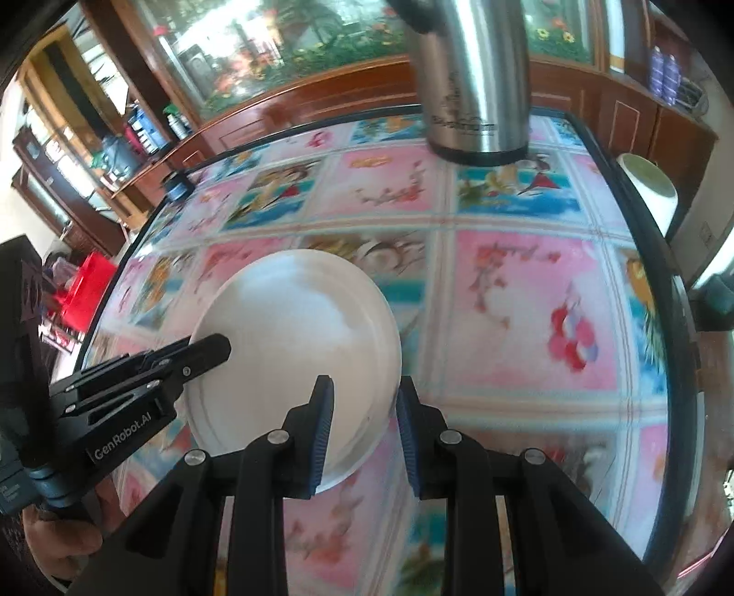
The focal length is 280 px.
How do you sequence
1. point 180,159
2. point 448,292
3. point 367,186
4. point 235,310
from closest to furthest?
point 235,310 < point 448,292 < point 367,186 < point 180,159

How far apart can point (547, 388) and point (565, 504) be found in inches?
4.17

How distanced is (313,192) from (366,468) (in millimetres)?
264

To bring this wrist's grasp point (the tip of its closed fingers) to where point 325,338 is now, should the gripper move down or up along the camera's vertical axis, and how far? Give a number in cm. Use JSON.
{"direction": "up", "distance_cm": 2.1}

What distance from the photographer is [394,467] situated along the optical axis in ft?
0.455

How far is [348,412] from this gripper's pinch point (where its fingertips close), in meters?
0.016

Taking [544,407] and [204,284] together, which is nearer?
[544,407]

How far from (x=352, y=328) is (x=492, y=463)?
0.301ft

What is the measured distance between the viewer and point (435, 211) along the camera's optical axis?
220mm

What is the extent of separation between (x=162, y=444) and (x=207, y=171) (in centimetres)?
49.2

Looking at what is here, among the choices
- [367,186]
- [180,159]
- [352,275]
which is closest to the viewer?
[352,275]

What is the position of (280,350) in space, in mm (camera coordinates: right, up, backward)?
(-47, -22, -153)

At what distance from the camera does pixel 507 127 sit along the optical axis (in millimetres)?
197

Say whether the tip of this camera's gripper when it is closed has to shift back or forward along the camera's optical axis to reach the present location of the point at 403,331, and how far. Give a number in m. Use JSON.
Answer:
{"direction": "forward", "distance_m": 0.049}

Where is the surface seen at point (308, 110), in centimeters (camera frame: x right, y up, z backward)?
(-21.4, 78.1, -88.9)

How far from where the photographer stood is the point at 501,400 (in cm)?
13.9

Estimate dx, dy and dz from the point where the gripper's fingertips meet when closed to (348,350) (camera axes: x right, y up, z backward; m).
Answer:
(-0.009, 0.016, -0.012)

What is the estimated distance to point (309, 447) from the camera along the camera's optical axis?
0.240 ft

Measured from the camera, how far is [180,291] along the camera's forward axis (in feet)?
0.896

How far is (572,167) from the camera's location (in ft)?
0.676

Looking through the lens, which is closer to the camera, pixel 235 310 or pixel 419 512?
pixel 419 512

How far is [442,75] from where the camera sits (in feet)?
0.563

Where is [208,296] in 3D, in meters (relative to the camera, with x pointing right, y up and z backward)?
(-0.154, 0.014, -0.250)

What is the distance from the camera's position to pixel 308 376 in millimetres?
149

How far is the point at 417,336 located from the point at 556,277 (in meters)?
0.108

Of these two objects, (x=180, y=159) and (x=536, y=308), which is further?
(x=180, y=159)
